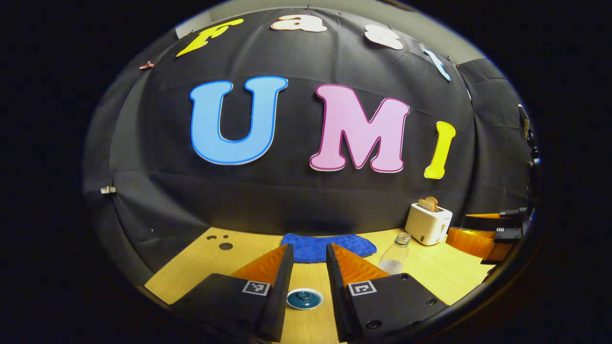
Q1. Say which is more distant from the camera: the bottle or the point at column 423, row 107.
A1. point at column 423, row 107

Q2. Locate a folded blue cloth and estimate the distance from the camera (centimetres).
A2. column 311, row 247, 49 cm

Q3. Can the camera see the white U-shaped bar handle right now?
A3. nope

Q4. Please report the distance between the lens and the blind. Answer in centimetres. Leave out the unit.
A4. not in frame

